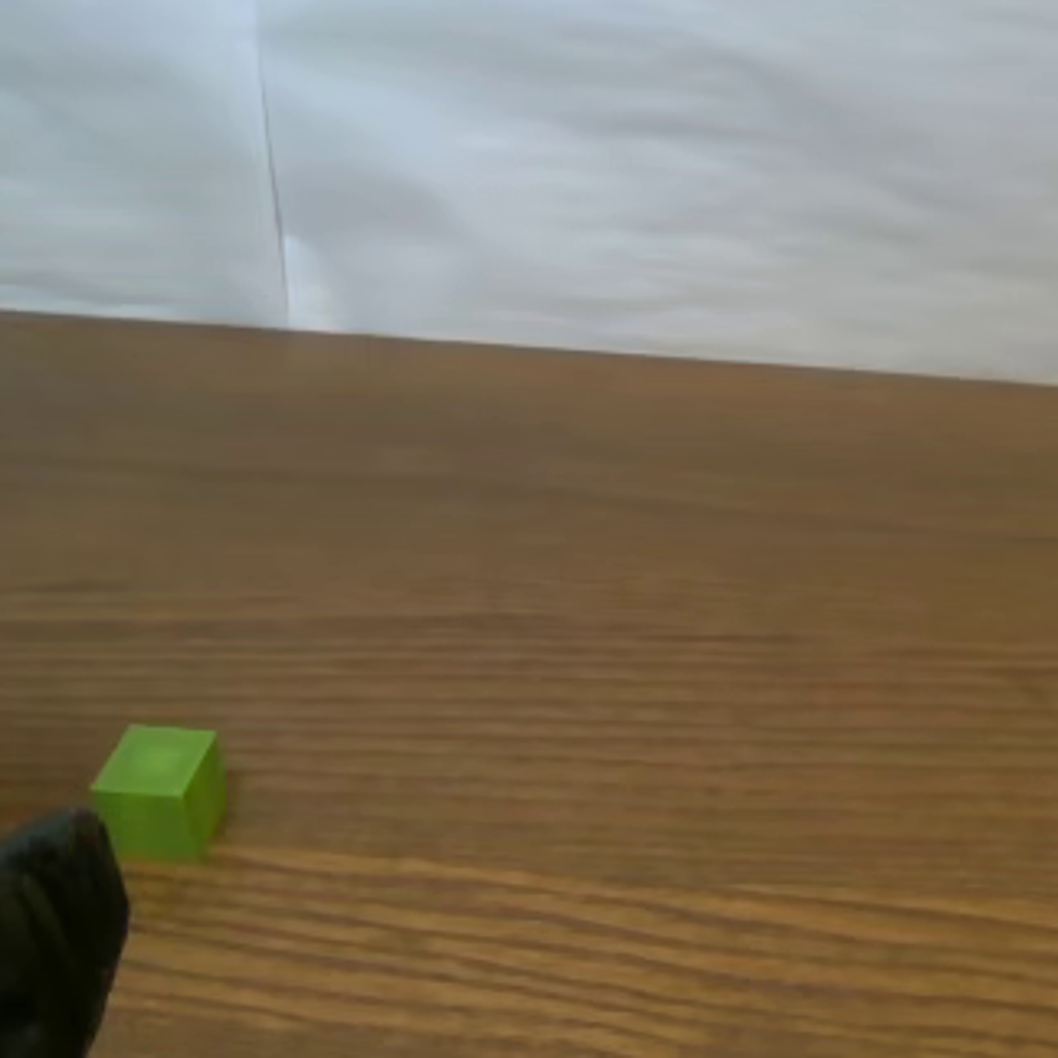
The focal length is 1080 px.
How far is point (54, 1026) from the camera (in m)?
0.09
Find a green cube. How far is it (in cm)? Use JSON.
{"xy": [158, 787], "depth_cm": 30.1}
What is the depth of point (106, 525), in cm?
45.7
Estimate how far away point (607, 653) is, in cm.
40.3
